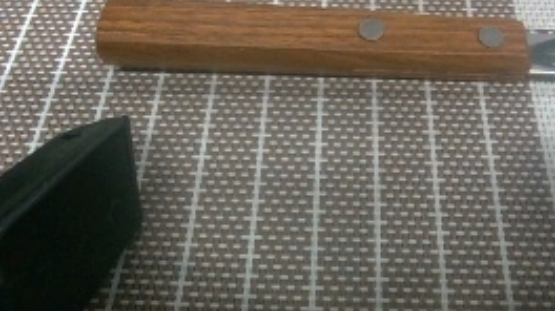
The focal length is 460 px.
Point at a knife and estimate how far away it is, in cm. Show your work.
Pixel: (173, 34)
Edges: (430, 76), (433, 15)
Size in the image = sqrt((433 - 430)**2 + (76 - 15)**2) = 61 px
Actual size ~ 1.4 cm
Distance from the camera = focal length * actual size / size in the image = 460 * 1.4 / 61 = 10.6 cm
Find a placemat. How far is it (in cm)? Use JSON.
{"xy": [364, 202], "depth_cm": 9.8}
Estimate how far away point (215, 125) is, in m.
0.106
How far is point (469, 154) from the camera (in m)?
0.103
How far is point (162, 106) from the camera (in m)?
0.108
